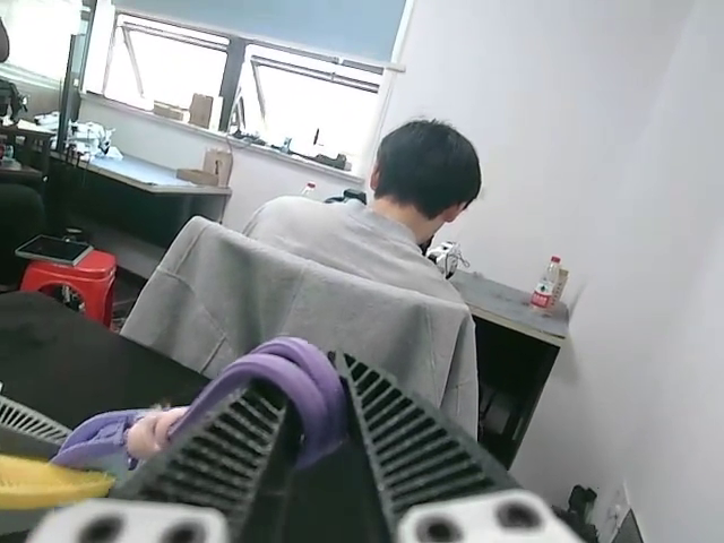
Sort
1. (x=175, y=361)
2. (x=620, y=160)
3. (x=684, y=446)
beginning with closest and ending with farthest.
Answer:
(x=175, y=361) → (x=684, y=446) → (x=620, y=160)

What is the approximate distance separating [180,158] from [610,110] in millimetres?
1926

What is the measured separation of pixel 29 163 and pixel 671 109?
8.044 feet

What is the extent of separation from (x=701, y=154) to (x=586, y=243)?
45.8 centimetres

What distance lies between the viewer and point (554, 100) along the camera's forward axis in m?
1.898

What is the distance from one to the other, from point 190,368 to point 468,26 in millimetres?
1799

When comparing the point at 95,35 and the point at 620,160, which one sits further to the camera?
the point at 95,35

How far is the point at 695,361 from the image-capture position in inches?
51.48

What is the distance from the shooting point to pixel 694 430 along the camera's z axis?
1162 mm

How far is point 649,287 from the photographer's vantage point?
5.366ft

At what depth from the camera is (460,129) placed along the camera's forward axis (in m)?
2.057

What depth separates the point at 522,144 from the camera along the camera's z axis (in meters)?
1.963

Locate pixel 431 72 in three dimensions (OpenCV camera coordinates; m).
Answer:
(0.313, -0.788, 2.085)

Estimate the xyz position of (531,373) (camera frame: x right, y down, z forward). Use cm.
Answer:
(64.1, 38.9, 186.1)

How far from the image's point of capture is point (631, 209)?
1.682 m

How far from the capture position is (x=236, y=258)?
0.825 meters

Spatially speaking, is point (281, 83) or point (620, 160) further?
point (281, 83)

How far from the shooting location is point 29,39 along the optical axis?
2.451 meters

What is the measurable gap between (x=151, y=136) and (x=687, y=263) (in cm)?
240.2

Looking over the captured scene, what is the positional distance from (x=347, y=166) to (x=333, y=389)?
7.266ft

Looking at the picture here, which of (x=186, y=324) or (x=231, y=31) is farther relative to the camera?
(x=231, y=31)

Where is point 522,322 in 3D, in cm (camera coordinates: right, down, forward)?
(54.4, 18.2, 166.3)

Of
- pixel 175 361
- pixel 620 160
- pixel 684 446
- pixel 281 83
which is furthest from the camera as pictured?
pixel 281 83
